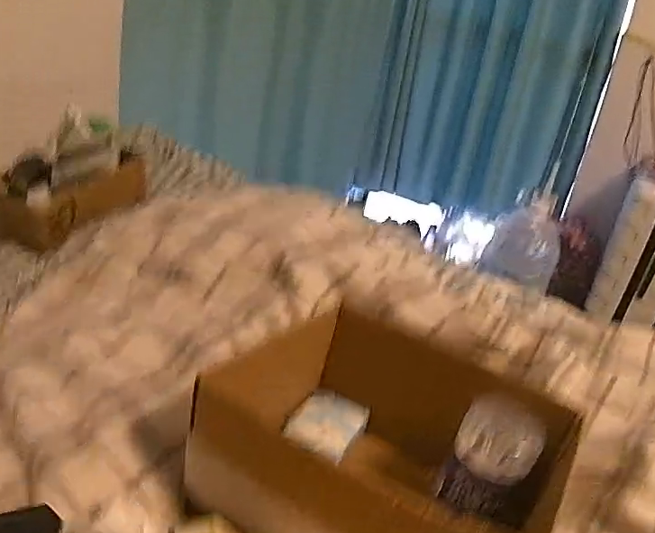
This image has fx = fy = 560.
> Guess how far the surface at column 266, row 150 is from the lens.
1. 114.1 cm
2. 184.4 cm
2
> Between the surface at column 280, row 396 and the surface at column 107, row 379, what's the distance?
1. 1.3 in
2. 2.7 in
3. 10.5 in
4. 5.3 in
4
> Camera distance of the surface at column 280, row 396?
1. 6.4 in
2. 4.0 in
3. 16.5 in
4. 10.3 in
3
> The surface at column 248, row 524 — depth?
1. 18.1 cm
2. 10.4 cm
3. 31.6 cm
3
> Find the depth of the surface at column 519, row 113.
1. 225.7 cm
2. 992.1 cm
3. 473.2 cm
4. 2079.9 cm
1
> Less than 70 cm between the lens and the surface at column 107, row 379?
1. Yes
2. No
1
